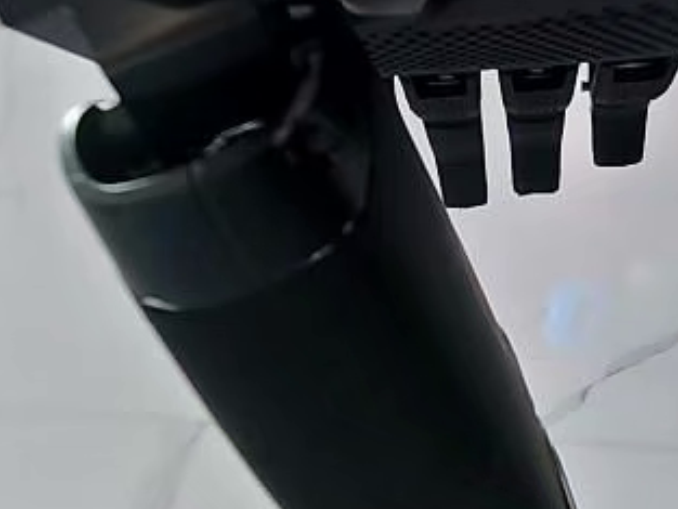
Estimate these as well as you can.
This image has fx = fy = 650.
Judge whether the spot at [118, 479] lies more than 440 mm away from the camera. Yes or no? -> yes
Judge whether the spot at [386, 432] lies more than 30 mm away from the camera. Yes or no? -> yes
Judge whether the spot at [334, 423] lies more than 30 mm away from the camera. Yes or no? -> yes
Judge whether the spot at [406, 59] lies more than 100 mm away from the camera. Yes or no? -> no
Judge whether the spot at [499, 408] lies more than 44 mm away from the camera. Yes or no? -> yes
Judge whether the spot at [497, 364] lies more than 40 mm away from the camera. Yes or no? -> yes
